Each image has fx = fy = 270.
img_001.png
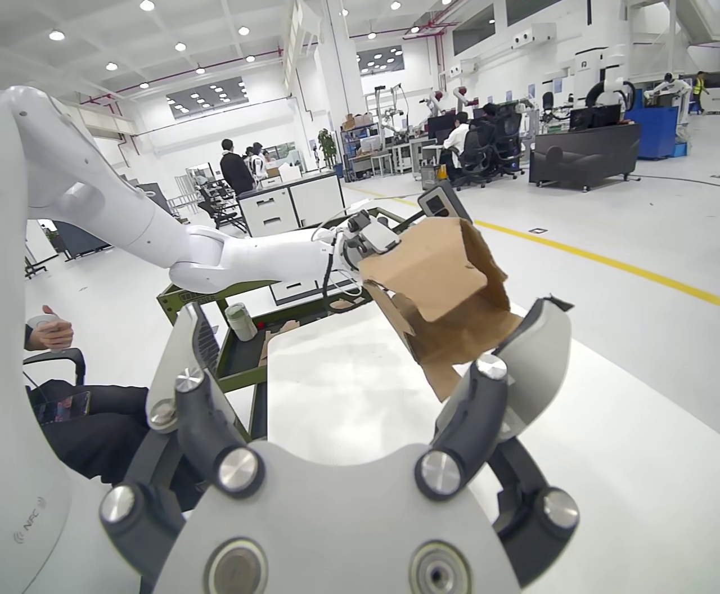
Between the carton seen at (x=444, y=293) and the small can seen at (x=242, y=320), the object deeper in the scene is the small can.
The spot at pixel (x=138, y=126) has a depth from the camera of 5.32 metres.
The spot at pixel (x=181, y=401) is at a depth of 0.07 metres.
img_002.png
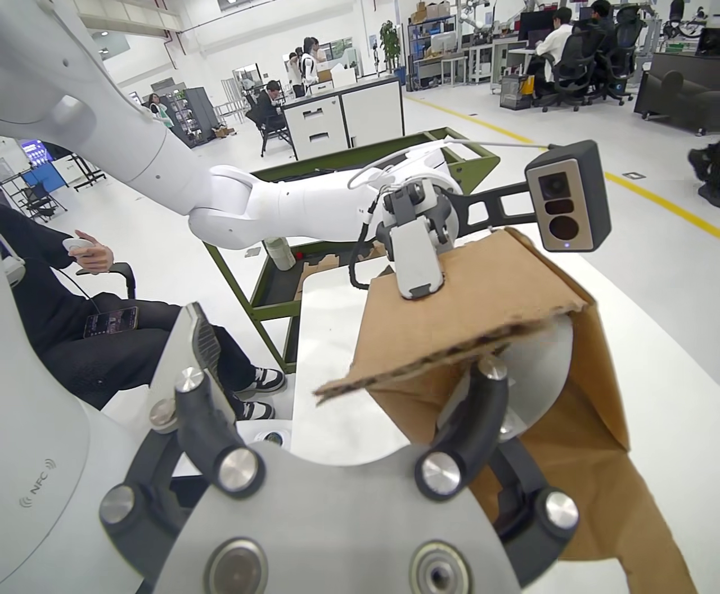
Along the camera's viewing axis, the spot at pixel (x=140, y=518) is 0.06 metres out.
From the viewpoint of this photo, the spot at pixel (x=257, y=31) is 4.76 metres away.
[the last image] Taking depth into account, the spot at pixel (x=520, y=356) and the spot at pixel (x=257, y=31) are 6.94 metres apart.
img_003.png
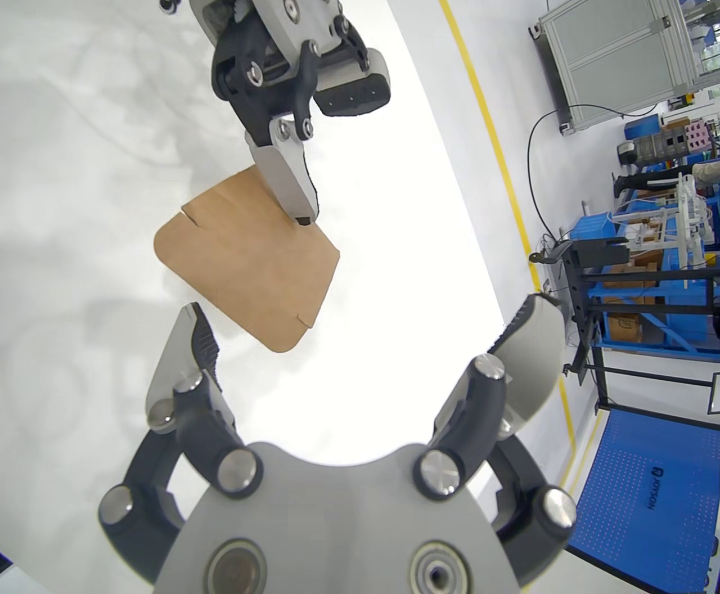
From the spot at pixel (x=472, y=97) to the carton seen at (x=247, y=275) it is 1.98 metres.
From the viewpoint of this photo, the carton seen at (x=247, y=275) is 0.15 metres away.
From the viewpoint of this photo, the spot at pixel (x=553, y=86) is 2.28 metres away.
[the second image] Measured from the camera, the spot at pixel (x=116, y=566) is 0.24 metres away.
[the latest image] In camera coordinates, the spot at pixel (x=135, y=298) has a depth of 0.21 metres.
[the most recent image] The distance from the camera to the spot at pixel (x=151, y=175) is 0.21 metres.
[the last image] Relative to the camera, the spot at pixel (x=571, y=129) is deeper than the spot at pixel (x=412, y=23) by 1.01 metres.
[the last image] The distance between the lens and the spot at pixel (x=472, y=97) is 1.55 metres.
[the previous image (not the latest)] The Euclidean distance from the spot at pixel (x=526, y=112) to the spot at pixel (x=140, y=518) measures 4.72 metres.
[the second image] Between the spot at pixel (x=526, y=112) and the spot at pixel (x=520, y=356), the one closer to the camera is the spot at pixel (x=520, y=356).
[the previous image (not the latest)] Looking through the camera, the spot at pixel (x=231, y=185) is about 0.39 metres away.
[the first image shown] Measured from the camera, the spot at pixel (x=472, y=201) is 3.66 metres away.
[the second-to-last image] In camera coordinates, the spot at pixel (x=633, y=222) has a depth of 1.50 metres.
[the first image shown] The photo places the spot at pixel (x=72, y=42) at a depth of 3.68 metres.
